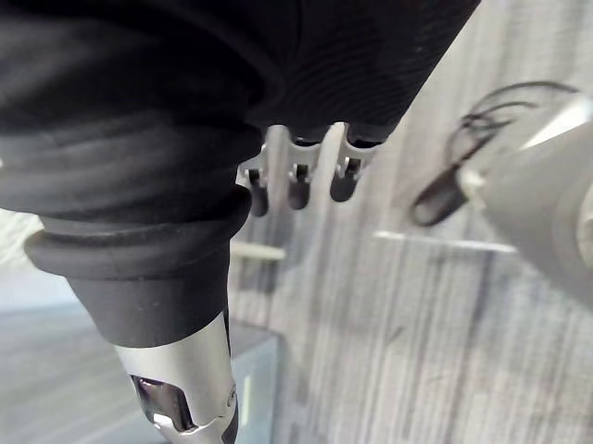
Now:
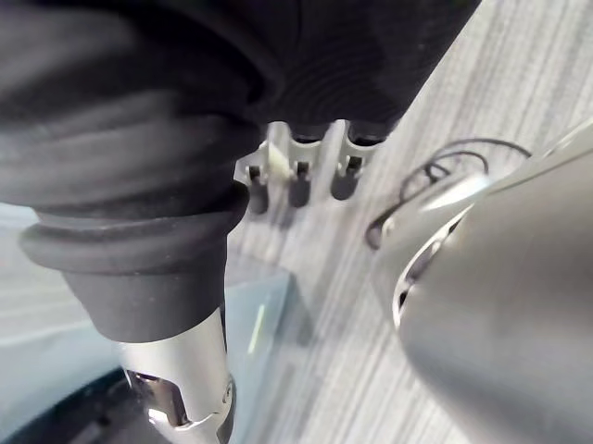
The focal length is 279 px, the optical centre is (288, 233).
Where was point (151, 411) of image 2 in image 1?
on the gripper
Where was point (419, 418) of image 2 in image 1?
out of view
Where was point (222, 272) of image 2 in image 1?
on the gripper
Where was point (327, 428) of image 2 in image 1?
out of view
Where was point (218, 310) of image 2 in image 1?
on the gripper
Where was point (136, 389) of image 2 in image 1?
on the gripper
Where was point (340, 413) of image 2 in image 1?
out of view
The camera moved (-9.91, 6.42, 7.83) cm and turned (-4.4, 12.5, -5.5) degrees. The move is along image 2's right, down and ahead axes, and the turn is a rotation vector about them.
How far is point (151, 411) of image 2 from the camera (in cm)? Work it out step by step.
Same point in image 1: it moves with the camera, so can't triangulate
Depth by eye ≈ 8.0 cm
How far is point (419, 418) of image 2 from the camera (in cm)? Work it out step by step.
Same point in image 1: out of view, so can't triangulate
Depth by eye ≈ 56.5 cm
